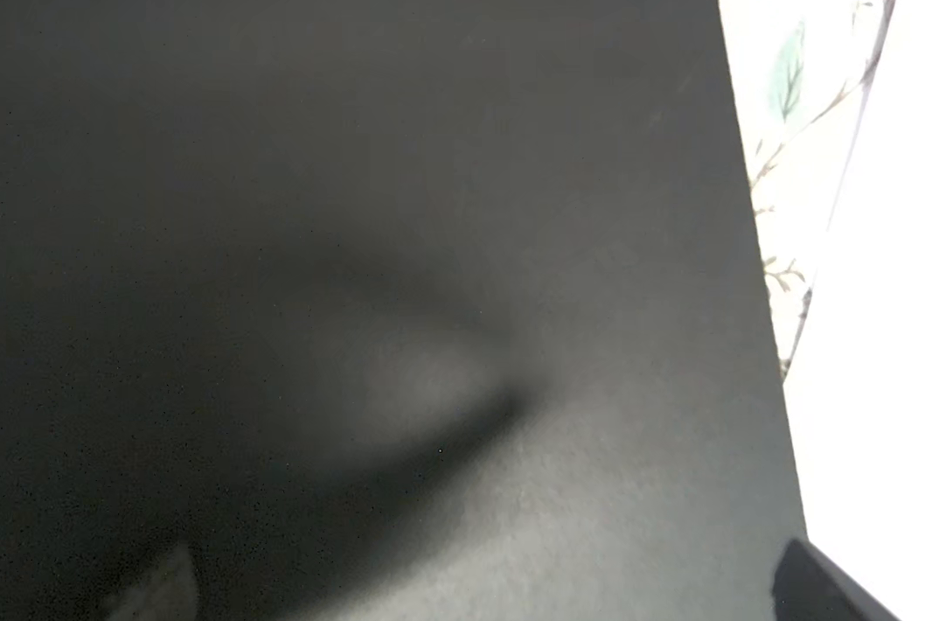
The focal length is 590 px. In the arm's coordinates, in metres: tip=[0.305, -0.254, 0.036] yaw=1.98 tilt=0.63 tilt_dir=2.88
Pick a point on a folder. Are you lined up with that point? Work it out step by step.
Folder: pixel (187, 78)
Where the gripper would land if lowered vertically: (429, 522)
Offset right in the image ≈ -0.042 m
Offset up in the image ≈ 0.076 m
Image right, in the arm's axes = (cos(yaw), sin(yaw)) = (cos(1.98), sin(1.98)) = (-0.398, 0.917)
Image up, in the arm's axes = (-sin(yaw), cos(yaw)) = (-0.917, -0.398)
Move = offset right × image right + offset up × image up = -0.042 × (-0.398, 0.917) + 0.076 × (-0.917, -0.398) = (-0.053, -0.069) m
New position = tip + move = (0.305, -0.254) + (-0.053, -0.069) = (0.252, -0.323) m
Length of the move = √((-0.053)² + (-0.069)²) = 0.087 m
Lined up (within 0.02 m)? 0.087 ≥ 0.02, so no
